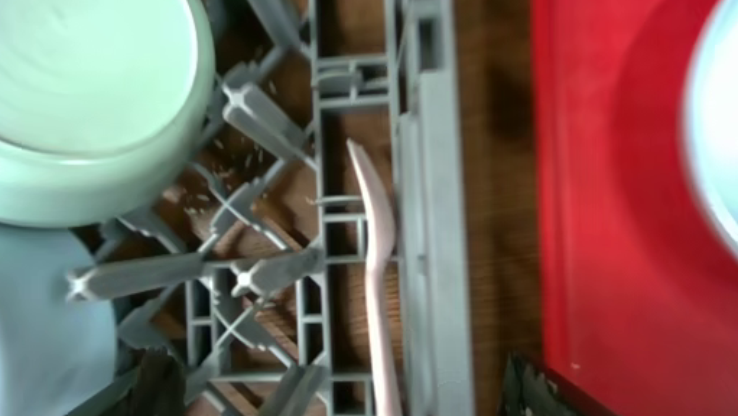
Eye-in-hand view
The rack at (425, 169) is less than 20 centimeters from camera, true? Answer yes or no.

yes

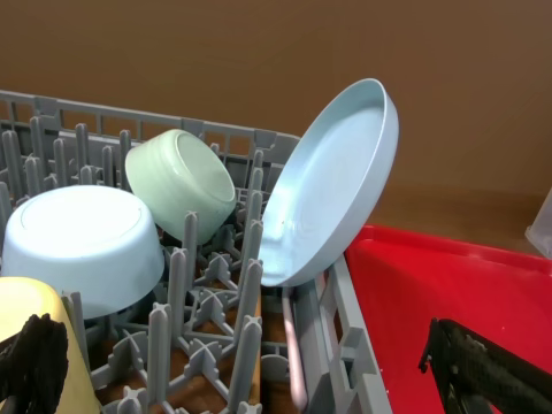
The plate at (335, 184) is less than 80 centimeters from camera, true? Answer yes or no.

yes

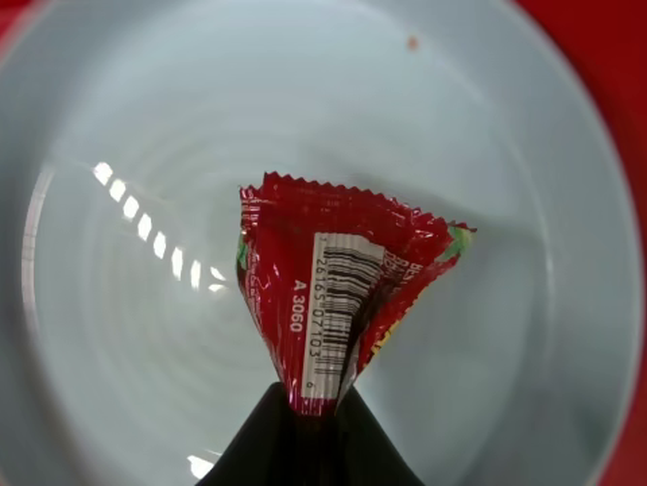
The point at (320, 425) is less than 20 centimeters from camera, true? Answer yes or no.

yes

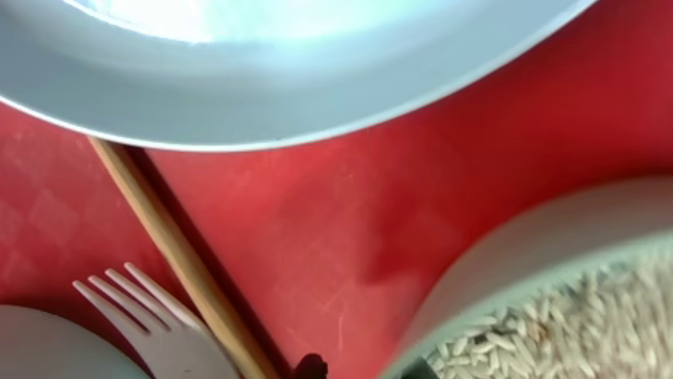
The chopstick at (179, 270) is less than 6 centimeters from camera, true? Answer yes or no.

no

